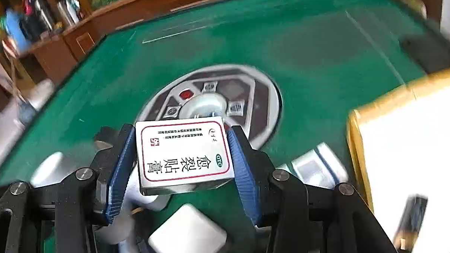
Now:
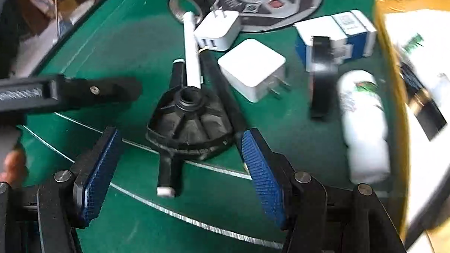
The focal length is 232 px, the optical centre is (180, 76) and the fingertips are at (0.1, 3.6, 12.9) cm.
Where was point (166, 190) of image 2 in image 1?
out of view
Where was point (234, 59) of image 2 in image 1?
[169, 239]
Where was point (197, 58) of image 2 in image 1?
[131, 221]
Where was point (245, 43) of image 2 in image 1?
[182, 212]
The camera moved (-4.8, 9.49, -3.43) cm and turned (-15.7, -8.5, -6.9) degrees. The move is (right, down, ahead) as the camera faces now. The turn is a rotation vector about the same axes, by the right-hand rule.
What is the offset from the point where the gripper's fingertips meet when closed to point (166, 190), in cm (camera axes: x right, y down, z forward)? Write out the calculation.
Match in image 1: out of view, so can't triangulate
Depth by eye ≈ 16.0 cm
Right of the camera ≈ -1.1 cm
Down from the camera ≈ 8.7 cm
From the fingertips = (right, down, depth) − fingertips = (-1.1, 8.7, 16.0) − (0.1, 3.6, 12.9) = (-1.2, 5.1, 3.1) cm
Would closing now pinch that exact spot? no
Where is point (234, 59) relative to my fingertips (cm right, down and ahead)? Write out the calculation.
Match in image 1: (169, 239)
Lens distortion: too large to triangulate
Depth by eye ≈ 21.0 cm
Right of the camera = (x − centre x) × depth ÷ focal length = (234 − 180) × 21.0 ÷ 232 = 4.9 cm
Down from the camera = (y − centre y) × depth ÷ focal length = (59 − 76) × 21.0 ÷ 232 = -1.5 cm
From the fingertips = (right, down, depth) − fingertips = (4.9, -1.5, 21.0) − (0.1, 3.6, 12.9) = (4.8, -5.1, 8.1) cm
Would closing now pinch that exact spot? no
